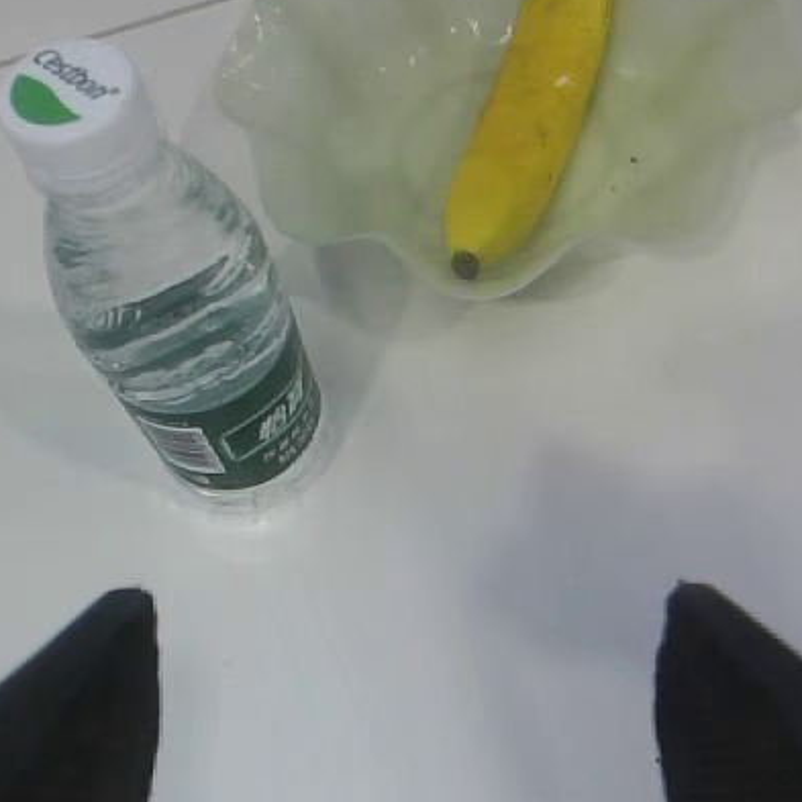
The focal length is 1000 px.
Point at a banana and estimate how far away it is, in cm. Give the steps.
Position in the image: (529, 129)
Opposite edges: (492, 91), (580, 122)
Size in pixels = √((580 − 492)² + (122 − 91)²) = 93 px
Physical size ≈ 3.7 cm
Depth = focal length × physical size / size in pixels = 1000 × 3.7 / 93 = 39.8 cm
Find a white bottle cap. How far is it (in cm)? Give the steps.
Position in the image: (80, 119)
Opposite edges: (43, 48), (109, 179)
Size in pixels = √((109 − 43)² + (179 − 48)²) = 147 px
Physical size ≈ 3.2 cm
Depth = focal length × physical size / size in pixels = 1000 × 3.2 / 147 = 21.8 cm
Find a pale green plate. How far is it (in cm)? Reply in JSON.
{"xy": [356, 74], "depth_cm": 43.6}
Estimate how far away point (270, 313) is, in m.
0.28
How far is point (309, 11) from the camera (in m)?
0.42
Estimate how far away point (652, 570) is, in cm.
32.8
